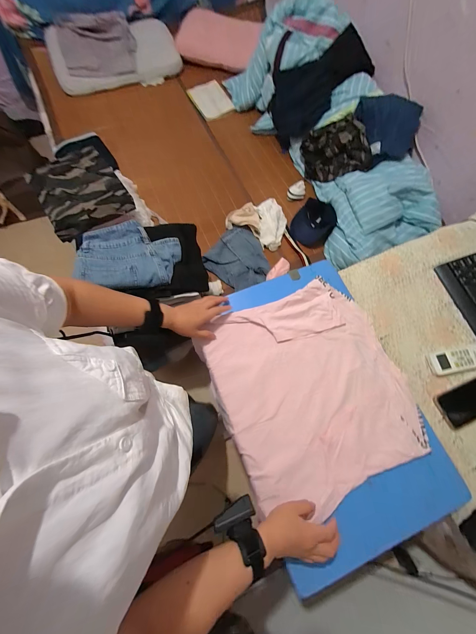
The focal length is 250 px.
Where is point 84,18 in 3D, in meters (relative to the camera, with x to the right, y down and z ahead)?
(-0.827, -1.616, 1.331)

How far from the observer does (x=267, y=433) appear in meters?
0.521

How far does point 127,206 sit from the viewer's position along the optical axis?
84.8 centimetres

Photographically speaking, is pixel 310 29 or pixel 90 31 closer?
pixel 310 29

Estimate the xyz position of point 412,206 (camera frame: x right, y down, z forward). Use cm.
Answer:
(72.3, -45.8, 101.8)

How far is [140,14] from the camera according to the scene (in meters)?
1.545

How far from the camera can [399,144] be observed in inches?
40.58

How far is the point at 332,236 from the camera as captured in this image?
1.070m

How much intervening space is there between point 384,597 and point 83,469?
40.01 inches

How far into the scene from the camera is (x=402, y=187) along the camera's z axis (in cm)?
96.1

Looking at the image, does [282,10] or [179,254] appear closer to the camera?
[179,254]

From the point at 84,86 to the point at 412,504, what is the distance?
230.6cm

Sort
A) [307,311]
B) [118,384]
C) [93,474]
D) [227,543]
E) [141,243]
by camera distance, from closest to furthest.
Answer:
[93,474] → [118,384] → [227,543] → [307,311] → [141,243]

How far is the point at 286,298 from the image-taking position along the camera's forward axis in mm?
615

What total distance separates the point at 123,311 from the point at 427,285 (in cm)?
76.5

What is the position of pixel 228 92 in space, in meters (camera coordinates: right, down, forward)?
(-0.055, -1.319, 1.446)

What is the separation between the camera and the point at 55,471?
0.544ft

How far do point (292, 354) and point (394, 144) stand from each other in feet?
3.521

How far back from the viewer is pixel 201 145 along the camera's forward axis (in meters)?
1.415

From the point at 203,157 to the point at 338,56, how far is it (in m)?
0.743

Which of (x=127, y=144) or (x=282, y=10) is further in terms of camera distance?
(x=127, y=144)

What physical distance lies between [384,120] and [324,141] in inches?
9.65

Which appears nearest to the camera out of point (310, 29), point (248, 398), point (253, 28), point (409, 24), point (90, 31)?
point (248, 398)
